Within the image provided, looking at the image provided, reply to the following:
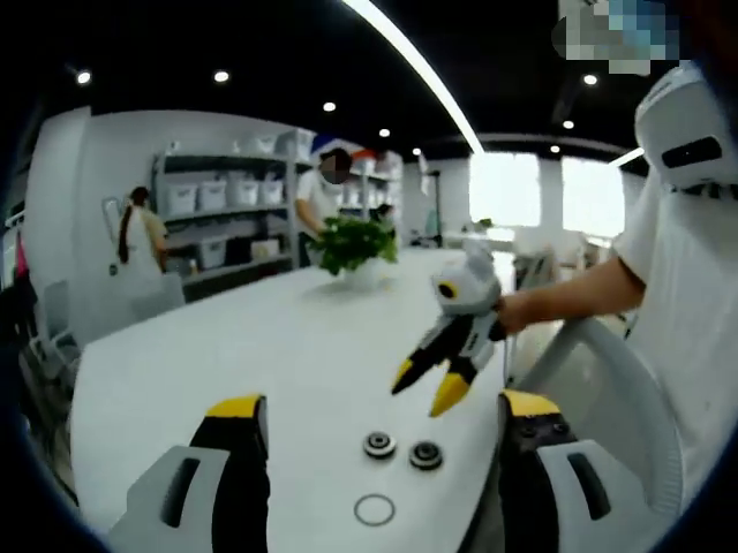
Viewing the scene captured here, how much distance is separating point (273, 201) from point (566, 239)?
518.0cm

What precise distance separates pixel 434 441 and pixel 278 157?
2633 millimetres

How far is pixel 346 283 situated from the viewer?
1.078 m

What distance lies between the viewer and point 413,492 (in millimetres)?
205

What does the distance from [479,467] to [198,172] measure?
2925mm

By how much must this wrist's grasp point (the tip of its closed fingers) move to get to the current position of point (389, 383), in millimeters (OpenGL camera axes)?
(19, -125, -306)

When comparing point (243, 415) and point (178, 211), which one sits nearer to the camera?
point (243, 415)

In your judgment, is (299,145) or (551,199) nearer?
(299,145)

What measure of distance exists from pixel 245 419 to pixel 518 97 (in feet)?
14.004

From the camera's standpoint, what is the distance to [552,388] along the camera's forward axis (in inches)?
10.15

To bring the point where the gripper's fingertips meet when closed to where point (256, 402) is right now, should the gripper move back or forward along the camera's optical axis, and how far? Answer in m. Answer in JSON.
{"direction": "back", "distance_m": 0.022}

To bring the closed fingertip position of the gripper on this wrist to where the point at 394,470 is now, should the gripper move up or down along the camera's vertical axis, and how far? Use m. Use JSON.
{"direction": "down", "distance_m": 0.177}

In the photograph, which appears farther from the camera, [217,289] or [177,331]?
[217,289]

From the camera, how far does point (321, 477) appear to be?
229 mm

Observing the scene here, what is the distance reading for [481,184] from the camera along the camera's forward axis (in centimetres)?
463.1

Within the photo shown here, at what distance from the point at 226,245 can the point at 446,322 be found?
2439 mm

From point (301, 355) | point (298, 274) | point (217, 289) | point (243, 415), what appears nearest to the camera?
point (243, 415)

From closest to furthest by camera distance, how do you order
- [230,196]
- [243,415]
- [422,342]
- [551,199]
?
[243,415]
[422,342]
[230,196]
[551,199]

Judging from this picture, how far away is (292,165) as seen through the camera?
7.539 feet

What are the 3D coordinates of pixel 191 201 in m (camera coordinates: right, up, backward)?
(-1.535, 0.679, -1.531)

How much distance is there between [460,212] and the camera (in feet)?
16.320

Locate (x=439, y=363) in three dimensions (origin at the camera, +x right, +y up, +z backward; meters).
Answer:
(0.082, -0.105, -0.299)

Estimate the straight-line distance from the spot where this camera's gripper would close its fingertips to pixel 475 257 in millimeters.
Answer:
194

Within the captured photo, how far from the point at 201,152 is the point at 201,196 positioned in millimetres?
401

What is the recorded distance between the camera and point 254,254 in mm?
2315

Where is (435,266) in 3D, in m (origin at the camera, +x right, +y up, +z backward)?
(0.328, 0.089, -1.346)

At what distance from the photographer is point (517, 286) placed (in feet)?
3.330
